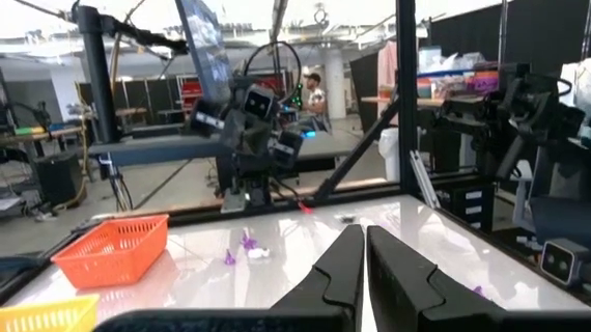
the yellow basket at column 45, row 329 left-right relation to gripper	Left
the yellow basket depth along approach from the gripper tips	18.4 centimeters
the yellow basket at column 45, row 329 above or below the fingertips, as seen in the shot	Below
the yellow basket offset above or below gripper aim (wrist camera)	Down: 21.4 centimeters
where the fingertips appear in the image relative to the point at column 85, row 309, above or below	Above
